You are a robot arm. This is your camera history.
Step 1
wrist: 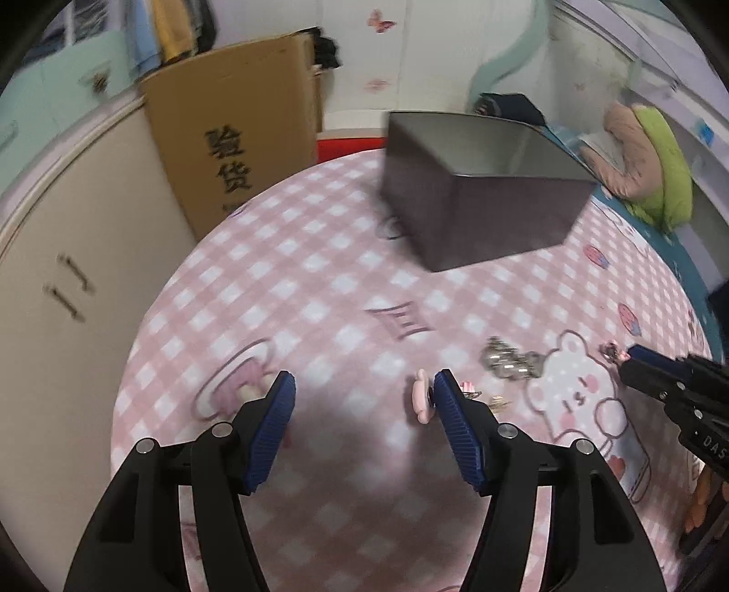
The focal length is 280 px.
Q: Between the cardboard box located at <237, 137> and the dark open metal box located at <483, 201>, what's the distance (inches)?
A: 29.4 in
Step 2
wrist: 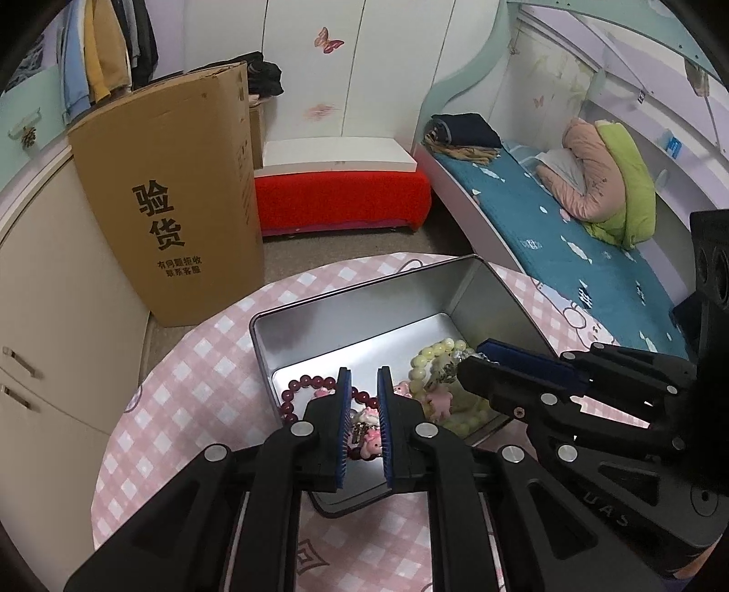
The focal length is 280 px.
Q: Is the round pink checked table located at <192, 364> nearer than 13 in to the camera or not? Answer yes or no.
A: yes
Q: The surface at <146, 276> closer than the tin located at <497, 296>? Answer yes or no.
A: no
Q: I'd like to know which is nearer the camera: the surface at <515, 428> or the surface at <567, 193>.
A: the surface at <515, 428>
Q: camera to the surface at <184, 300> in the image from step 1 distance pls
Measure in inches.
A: 6.0 in
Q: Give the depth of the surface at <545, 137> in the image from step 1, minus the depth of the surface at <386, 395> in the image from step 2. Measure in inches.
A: 3.0 in
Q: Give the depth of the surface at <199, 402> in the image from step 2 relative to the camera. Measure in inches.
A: 6.2 in
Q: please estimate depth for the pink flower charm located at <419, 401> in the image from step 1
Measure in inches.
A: 4.6 in
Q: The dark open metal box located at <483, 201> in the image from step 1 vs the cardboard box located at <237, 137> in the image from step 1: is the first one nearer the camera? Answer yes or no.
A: yes
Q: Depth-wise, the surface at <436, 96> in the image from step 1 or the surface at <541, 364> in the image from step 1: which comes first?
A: the surface at <541, 364> in the image from step 1
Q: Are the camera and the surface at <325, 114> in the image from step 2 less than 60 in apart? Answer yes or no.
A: yes
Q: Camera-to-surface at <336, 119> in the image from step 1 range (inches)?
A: 42.7 in
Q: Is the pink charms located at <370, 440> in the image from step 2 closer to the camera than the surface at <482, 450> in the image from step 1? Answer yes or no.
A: no
